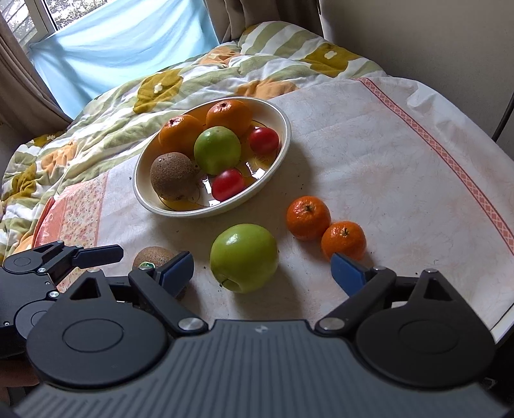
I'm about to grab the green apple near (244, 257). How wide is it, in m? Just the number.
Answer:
0.052
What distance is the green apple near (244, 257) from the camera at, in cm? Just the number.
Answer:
16.6
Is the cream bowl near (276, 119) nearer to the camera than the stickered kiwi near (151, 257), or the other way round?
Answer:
stickered kiwi
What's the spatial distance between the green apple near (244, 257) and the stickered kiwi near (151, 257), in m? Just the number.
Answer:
0.088
